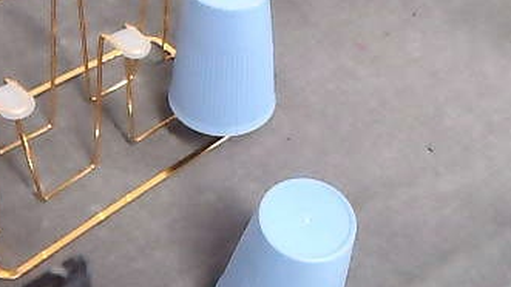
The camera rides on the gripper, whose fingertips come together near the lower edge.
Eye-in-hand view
Distance from the fingertips to the top cup at (223, 88): 40.1 centimetres.
